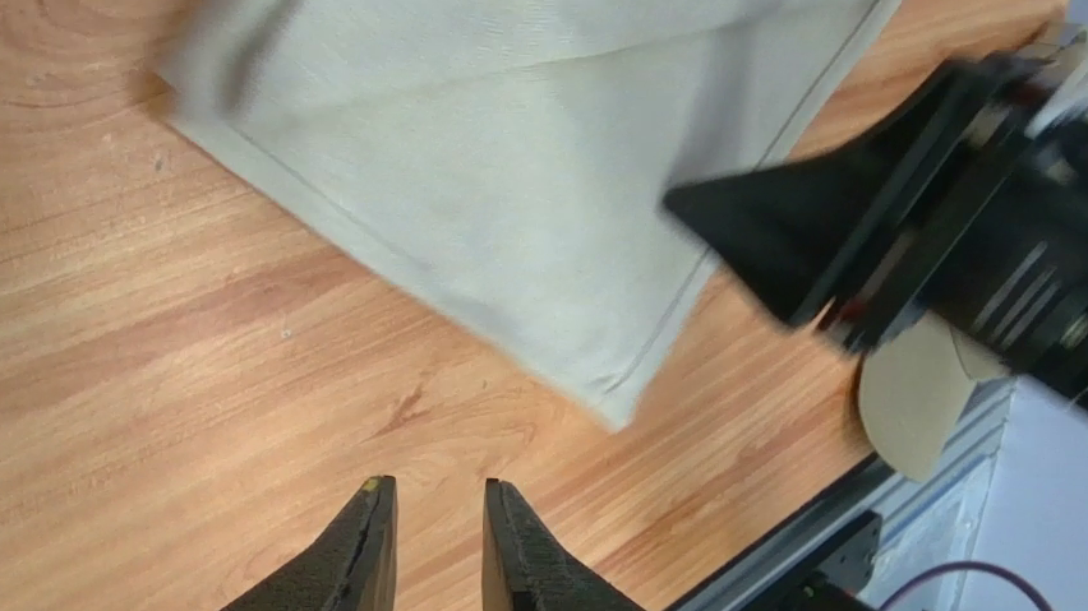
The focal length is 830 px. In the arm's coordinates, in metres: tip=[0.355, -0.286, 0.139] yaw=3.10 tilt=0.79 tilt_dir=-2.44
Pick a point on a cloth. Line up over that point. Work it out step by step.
Cloth: at (462, 84)
Spot straight below the gripper: (189, 331)
Error right in the image ≈ 0.096 m
Error up in the image ≈ 0.068 m
Image right, in the arm's axes = (cos(yaw), sin(yaw)) = (cos(3.10), sin(3.10)) = (-0.999, 0.042)
Image up, in the arm's axes = (-sin(yaw), cos(yaw)) = (-0.042, -0.999)
Move = error right · image right + error up · image up = 0.096 · (-0.999, 0.042) + 0.068 · (-0.042, -0.999) = (-0.099, -0.064) m
Target = tip + move = (0.355, -0.286) + (-0.099, -0.064) = (0.256, -0.350) m
Length of the move = √((-0.099)² + (-0.064)²) = 0.118 m
Already lined up (within 0.02 m)? 0.118 ≥ 0.02, so no
